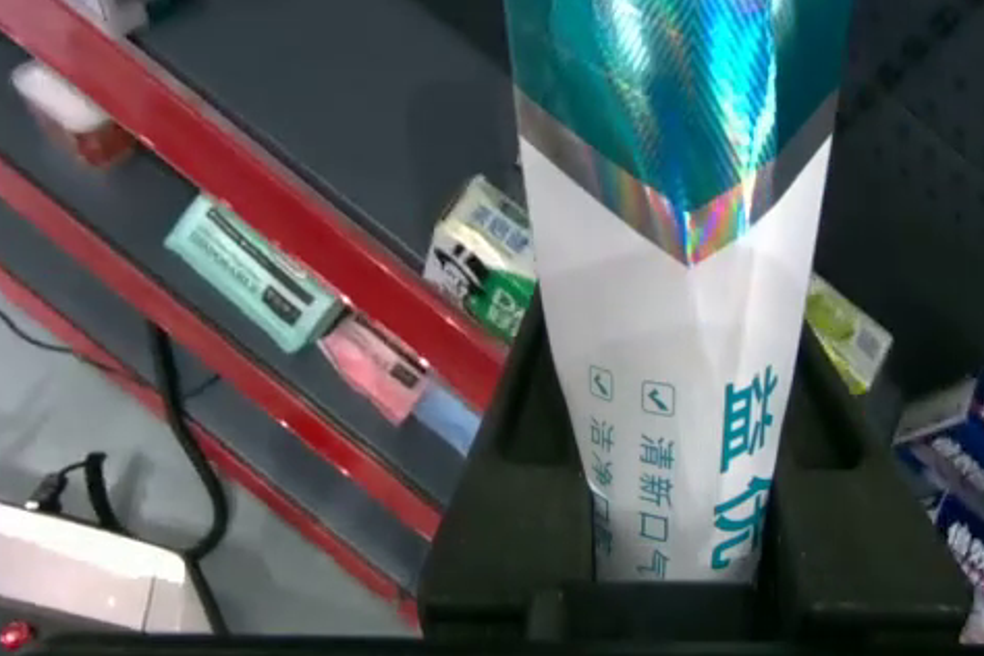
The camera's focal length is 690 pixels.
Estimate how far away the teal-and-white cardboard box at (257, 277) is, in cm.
67.5
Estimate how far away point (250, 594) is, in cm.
100.7
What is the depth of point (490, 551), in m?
0.07
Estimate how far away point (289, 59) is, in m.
0.37
